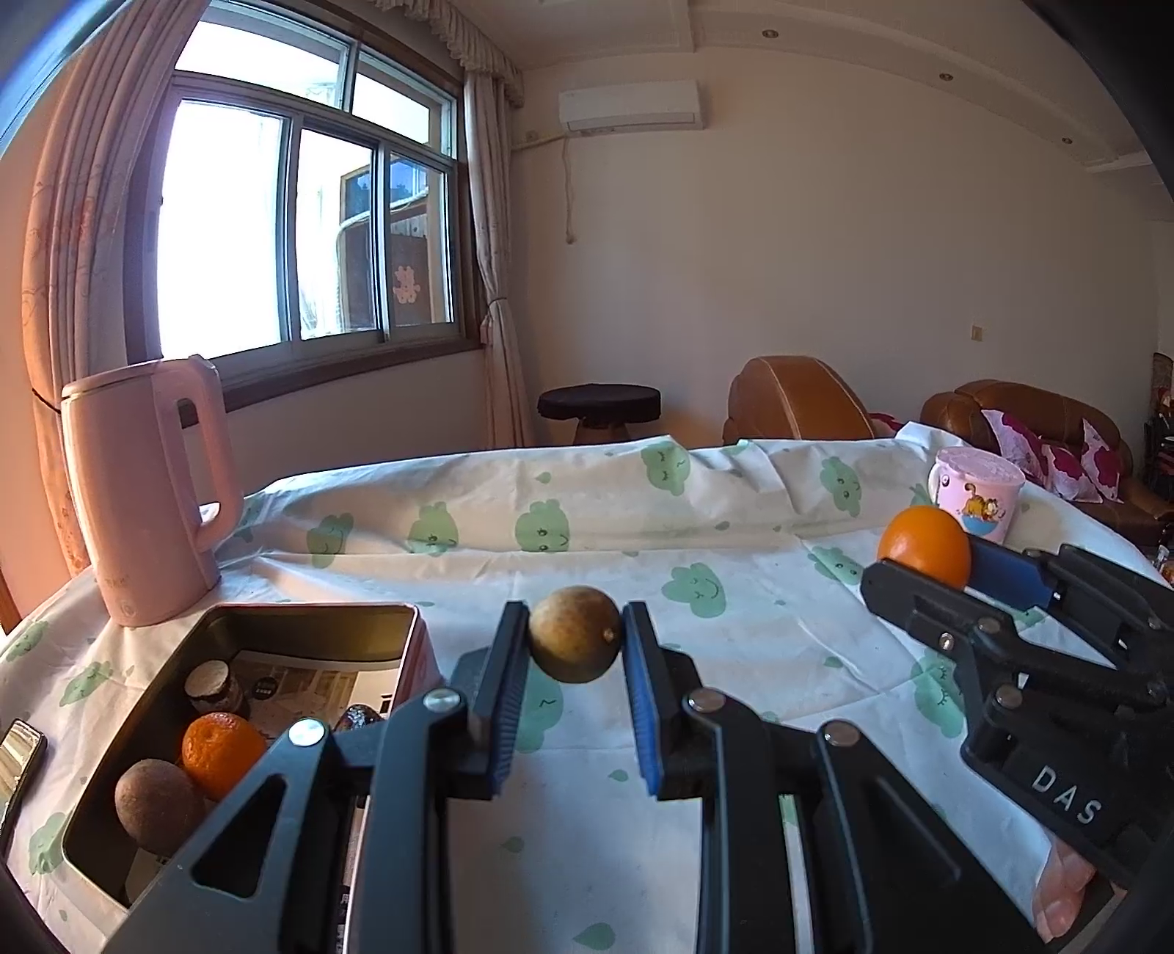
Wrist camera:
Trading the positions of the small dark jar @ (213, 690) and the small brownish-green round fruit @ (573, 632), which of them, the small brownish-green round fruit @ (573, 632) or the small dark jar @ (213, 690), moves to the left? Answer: the small brownish-green round fruit
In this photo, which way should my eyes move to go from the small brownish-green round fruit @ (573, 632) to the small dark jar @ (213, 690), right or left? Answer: left
